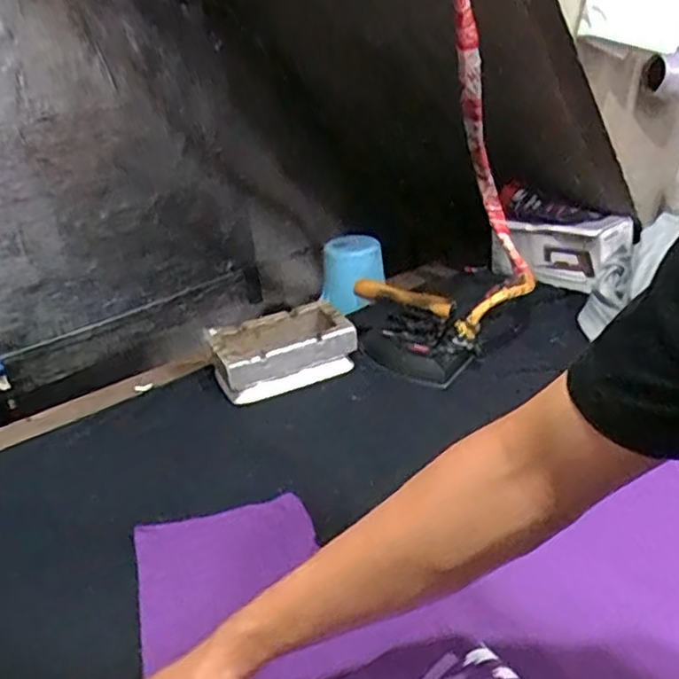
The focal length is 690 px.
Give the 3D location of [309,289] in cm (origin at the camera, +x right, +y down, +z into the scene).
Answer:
(-7.7, -13.0, 177.5)

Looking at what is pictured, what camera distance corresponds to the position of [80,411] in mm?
1083

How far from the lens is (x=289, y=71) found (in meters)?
1.53

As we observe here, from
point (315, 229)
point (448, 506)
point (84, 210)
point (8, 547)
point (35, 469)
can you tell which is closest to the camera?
point (448, 506)

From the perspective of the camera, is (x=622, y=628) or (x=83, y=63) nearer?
(x=622, y=628)

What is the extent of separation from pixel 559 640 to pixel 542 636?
17 millimetres

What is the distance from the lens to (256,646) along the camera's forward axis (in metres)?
0.50

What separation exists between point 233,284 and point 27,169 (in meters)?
0.53

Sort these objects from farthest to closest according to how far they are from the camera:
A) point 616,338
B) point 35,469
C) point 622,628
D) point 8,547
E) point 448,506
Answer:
1. point 35,469
2. point 8,547
3. point 622,628
4. point 448,506
5. point 616,338

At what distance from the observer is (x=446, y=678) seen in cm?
59.1

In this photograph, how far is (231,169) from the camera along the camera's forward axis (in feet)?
5.14

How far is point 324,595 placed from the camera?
49.1 centimetres

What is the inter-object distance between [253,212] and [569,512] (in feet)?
4.28

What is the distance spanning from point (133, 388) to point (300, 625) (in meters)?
0.72

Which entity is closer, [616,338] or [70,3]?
[616,338]

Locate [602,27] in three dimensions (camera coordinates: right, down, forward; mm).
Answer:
(339, -401, 883)

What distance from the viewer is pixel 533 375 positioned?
44.06 inches

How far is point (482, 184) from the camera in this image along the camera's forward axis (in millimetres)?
1170

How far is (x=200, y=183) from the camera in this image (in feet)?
4.96

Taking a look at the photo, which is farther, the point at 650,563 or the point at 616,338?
the point at 650,563

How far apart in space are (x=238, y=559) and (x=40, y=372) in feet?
2.64

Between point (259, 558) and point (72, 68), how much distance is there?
994 mm

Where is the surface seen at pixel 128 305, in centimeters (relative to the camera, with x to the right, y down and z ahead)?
(-45.1, -7.3, 146.2)
